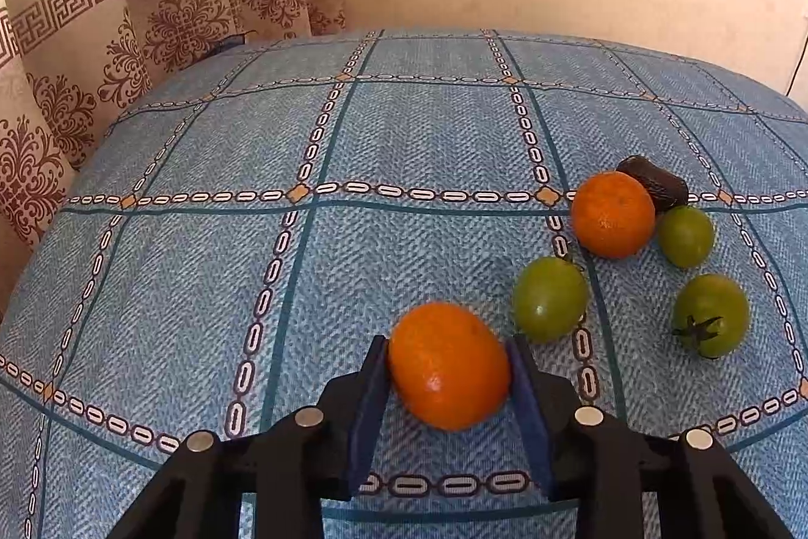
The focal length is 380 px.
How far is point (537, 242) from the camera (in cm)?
16.9
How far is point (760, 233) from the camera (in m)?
0.174
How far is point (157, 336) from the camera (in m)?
0.125
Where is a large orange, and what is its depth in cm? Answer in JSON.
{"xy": [447, 363], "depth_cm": 9.9}
